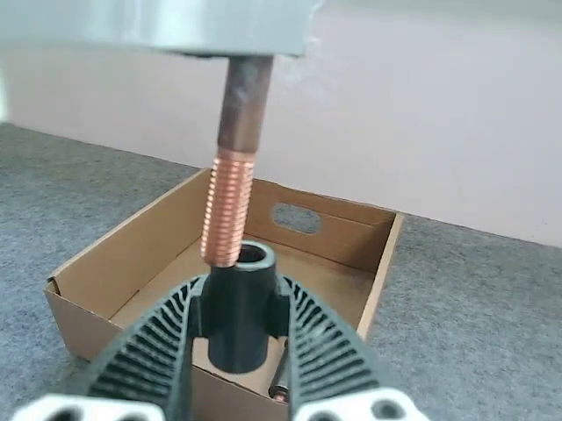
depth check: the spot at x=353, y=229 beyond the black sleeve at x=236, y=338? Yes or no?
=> yes
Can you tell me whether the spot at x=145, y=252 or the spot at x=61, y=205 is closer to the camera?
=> the spot at x=145, y=252
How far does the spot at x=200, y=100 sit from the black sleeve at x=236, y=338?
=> 15.3 in
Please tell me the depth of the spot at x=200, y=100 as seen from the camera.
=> 18.1 in
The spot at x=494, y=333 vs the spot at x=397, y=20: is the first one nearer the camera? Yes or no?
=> yes
